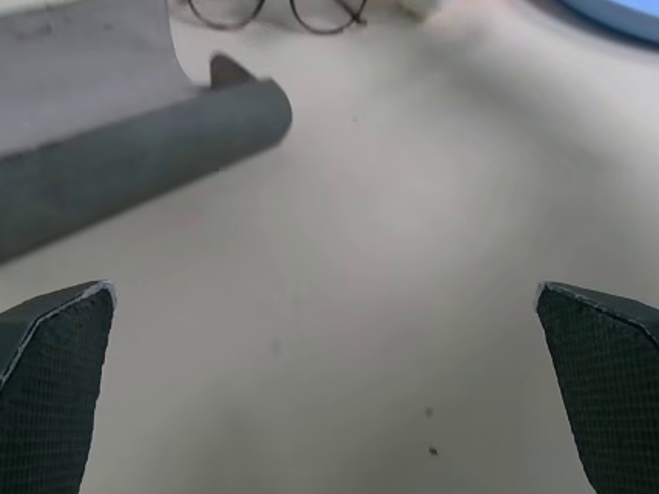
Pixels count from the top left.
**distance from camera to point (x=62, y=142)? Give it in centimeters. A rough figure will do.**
About 22 centimeters.

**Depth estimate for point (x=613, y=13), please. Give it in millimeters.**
The depth is 495 millimeters.

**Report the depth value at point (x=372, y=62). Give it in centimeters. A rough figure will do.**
Point (x=372, y=62) sits about 38 centimeters away.

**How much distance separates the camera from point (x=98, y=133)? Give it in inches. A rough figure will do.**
Close to 9 inches.

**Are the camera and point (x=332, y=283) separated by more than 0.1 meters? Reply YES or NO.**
YES

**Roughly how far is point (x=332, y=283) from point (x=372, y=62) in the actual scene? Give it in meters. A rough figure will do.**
Somewhere around 0.20 meters.

